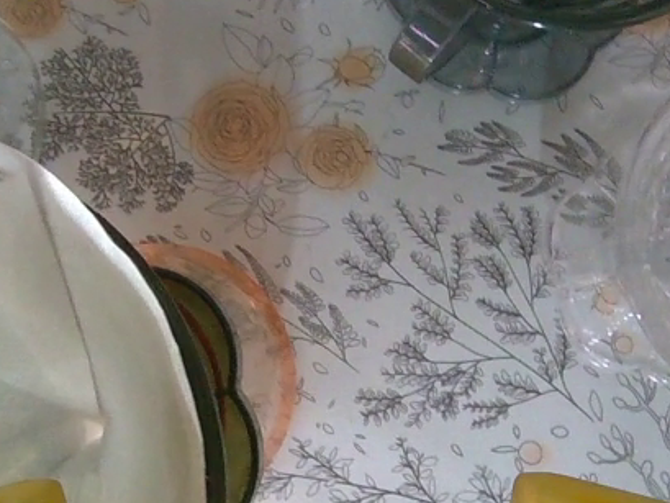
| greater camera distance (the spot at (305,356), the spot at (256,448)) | the spot at (305,356) |
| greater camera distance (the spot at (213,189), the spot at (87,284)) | the spot at (213,189) |
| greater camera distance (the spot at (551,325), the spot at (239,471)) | the spot at (551,325) |
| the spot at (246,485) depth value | 16.1 cm |
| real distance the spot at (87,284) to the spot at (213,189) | 16.7 cm |
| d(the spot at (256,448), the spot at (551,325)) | 14.1 cm |
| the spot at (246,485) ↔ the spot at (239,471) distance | 0.5 cm |
